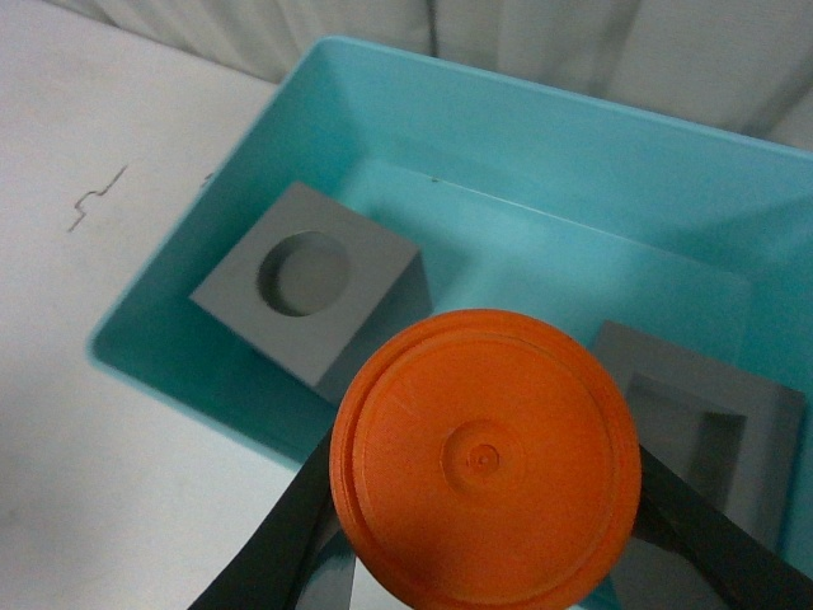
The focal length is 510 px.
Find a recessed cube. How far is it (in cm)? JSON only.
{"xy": [320, 282], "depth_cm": 27.6}
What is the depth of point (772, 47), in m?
0.220
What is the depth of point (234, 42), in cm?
42.5
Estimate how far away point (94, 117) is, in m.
0.460
